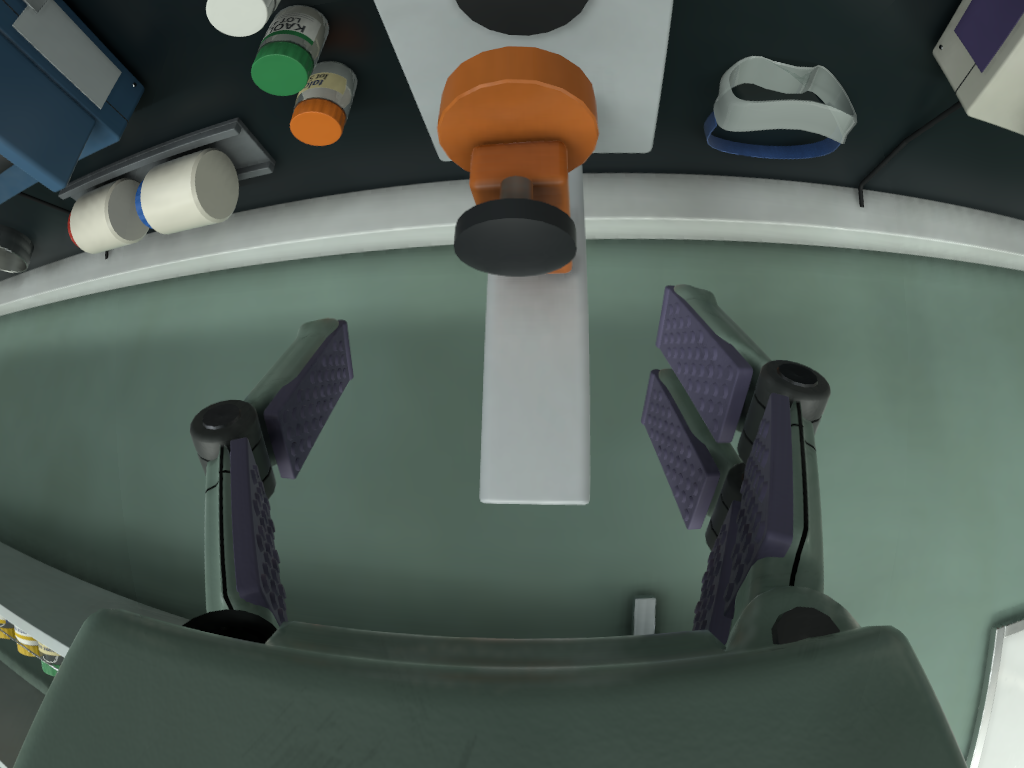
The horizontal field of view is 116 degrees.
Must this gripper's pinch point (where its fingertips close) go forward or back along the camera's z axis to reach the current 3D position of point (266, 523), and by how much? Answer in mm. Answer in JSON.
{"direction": "back", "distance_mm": 50}

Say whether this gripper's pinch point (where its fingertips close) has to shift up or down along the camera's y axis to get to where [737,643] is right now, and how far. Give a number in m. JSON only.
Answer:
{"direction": "down", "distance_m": 0.027}

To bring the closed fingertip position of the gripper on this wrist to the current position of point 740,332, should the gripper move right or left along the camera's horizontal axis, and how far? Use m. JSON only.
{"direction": "right", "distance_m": 0.054}

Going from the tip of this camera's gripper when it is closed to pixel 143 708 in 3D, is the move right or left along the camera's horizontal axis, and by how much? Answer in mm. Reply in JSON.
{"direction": "left", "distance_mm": 27}

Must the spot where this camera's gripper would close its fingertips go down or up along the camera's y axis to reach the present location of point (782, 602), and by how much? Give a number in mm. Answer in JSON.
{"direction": "down", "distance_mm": 25}

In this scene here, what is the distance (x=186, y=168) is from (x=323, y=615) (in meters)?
0.593

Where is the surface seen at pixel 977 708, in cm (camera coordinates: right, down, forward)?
(70.7, 49.3, 41.4)

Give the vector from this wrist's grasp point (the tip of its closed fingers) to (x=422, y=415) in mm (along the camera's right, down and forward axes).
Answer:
(-111, 43, 502)

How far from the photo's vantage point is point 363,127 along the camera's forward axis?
0.534 m

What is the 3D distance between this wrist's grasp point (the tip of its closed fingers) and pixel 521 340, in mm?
201

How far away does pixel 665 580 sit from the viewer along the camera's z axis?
54.7 centimetres

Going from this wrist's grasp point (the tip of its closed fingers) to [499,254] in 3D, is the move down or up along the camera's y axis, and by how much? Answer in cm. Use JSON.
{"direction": "up", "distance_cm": 5.4}

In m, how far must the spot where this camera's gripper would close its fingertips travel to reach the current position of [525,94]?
0.153

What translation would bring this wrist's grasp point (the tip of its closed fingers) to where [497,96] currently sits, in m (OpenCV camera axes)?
(-0.004, -0.131, 0.079)

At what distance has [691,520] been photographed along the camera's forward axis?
11.0cm

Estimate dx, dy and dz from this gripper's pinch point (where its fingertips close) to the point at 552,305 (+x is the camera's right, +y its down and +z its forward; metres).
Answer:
(0.030, -0.049, 0.203)

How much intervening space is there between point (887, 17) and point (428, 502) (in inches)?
29.40

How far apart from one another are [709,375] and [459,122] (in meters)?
0.192

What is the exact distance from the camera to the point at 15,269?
0.698m

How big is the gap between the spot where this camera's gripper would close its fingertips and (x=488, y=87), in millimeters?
152
